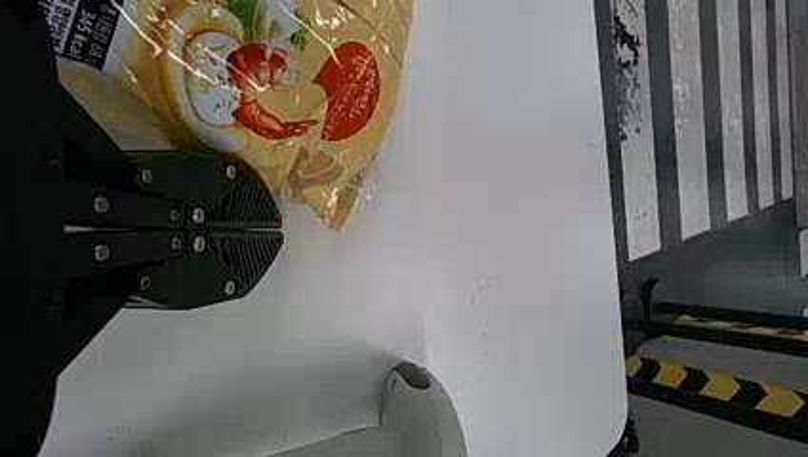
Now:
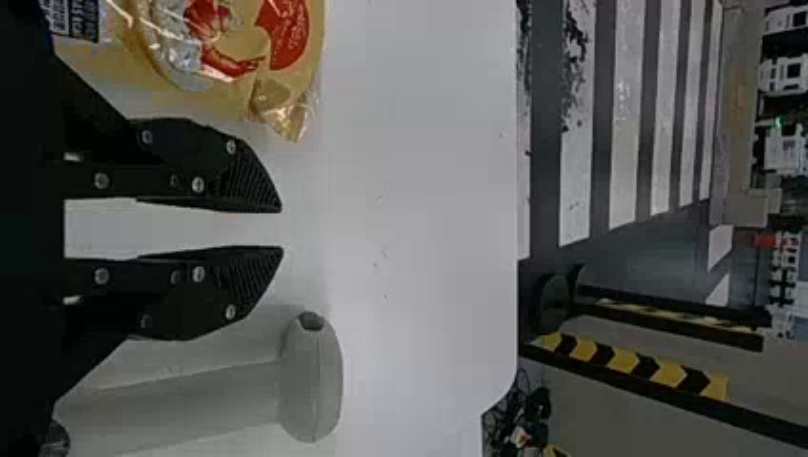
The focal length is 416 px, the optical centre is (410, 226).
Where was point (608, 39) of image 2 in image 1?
[661, 40]
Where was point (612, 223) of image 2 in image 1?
[685, 233]
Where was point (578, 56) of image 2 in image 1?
[630, 60]
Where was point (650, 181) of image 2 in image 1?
[724, 184]
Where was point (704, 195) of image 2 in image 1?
[787, 194]
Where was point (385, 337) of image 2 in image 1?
[487, 384]
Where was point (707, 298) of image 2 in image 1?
[805, 310]
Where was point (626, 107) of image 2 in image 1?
[687, 109]
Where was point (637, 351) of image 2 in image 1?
[736, 375]
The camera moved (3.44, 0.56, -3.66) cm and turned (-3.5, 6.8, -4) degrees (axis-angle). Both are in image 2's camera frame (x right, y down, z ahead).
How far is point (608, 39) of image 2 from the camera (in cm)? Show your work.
Same point in image 1: (661, 40)
Lens distortion: small
With the camera's turn undone = (661, 40) rotated by (3.5, -6.8, 4) degrees = (616, 38)
Disparity in x = 616 - 608 = 8 px, too small to triangulate
Depth ≈ 252.7 cm
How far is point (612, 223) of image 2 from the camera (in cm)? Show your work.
Same point in image 1: (685, 233)
Lens distortion: small
With the camera's turn undone = (685, 233) rotated by (3.5, -6.8, 4) degrees = (619, 224)
Disparity in x = 619 - 612 = 7 px, too small to triangulate
Depth ≈ 281.9 cm
